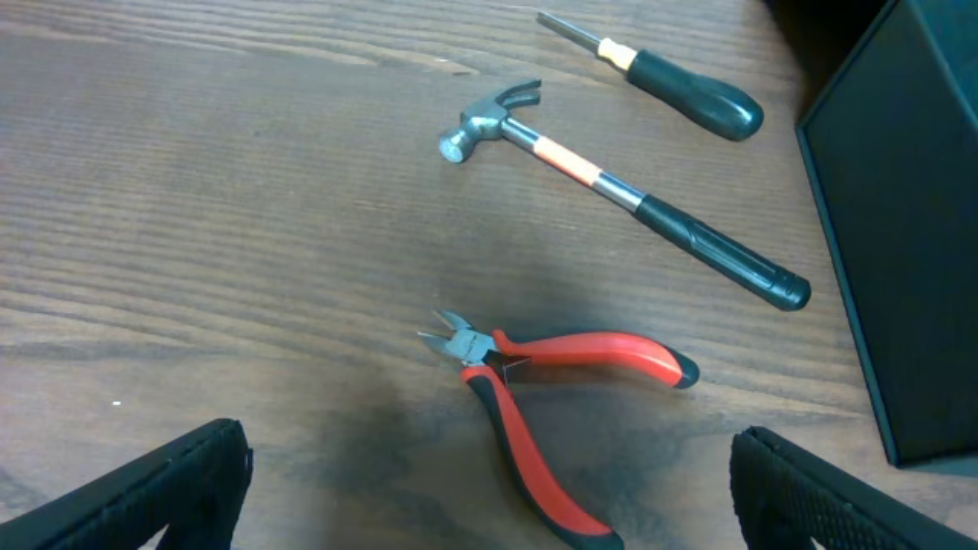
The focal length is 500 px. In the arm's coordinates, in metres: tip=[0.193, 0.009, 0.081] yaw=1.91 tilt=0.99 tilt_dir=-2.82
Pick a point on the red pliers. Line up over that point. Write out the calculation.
Red pliers: pixel (486, 352)
Spot straight below the gripper: (483, 505)
Gap right in the picture ≈ 0.000 m
Gap up in the picture ≈ 0.053 m
Picture right, in the arm's axes = (cos(yaw), sin(yaw)) = (cos(1.91), sin(1.91)) = (-0.333, 0.943)
Picture up, in the arm's axes = (-sin(yaw), cos(yaw)) = (-0.943, -0.333)
Move = gap right × picture right + gap up × picture up = 0.000 × (-0.333, 0.943) + 0.053 × (-0.943, -0.333) = (-0.050, -0.018) m
Goal = tip + move = (0.193, 0.009) + (-0.050, -0.018) = (0.143, -0.009) m
Distance to move = √((-0.050)² + (-0.018)²) = 0.053 m
Already lined up (within 0.02 m)? 0.053 ≥ 0.02, so no
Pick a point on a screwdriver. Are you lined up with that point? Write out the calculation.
Screwdriver: pixel (714, 104)
Spot straight below the gripper: (483, 505)
Gap right in the picture ≈ 0.117 m
Gap up in the picture ≈ 0.189 m
Picture right, in the arm's axes = (cos(yaw), sin(yaw)) = (cos(1.91), sin(1.91)) = (-0.333, 0.943)
Picture up, in the arm's axes = (-sin(yaw), cos(yaw)) = (-0.943, -0.333)
Move = gap right × picture right + gap up × picture up = 0.117 × (-0.333, 0.943) + 0.189 × (-0.943, -0.333) = (-0.217, 0.047) m
Goal = tip + move = (0.193, 0.009) + (-0.217, 0.047) = (-0.024, 0.056) m
Distance to move = √((-0.217)² + 0.047²) = 0.222 m
Lined up (within 0.02 m)? 0.222 ≥ 0.02, so no
